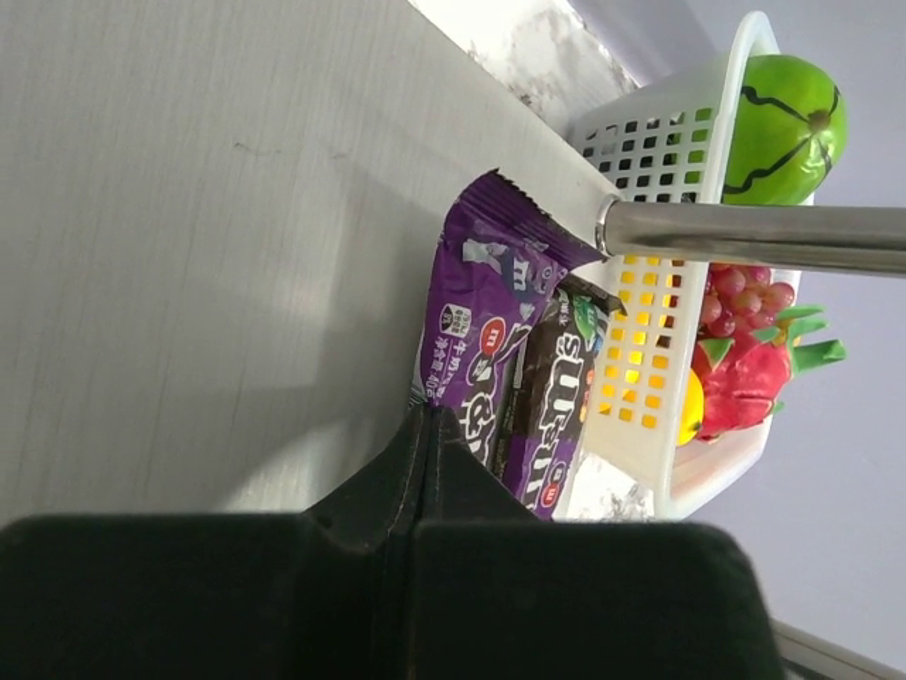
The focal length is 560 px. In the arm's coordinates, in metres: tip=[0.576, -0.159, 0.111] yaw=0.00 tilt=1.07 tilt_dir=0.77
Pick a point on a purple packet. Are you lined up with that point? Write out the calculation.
Purple packet: at (504, 255)
Going straight down, the gripper lands at: (381, 403)
Offset right in the image ≈ 0.019 m
Offset up in the image ≈ 0.042 m
Image right, in the arm's axes = (cos(yaw), sin(yaw)) = (cos(0.00), sin(0.00)) = (1.000, 0.000)
Image up, in the arm's axes = (-sin(yaw), cos(yaw)) = (0.000, 1.000)
Move = offset right × image right + offset up × image up = 0.019 × (1.000, 0.000) + 0.042 × (0.000, 1.000) = (0.019, 0.042) m
New position = tip + move = (0.576, -0.159) + (0.019, 0.042) = (0.595, -0.117) m
Distance to move = √(0.019² + 0.042²) = 0.046 m
Lined up (within 0.02 m)? 0.046 ≥ 0.02, so no
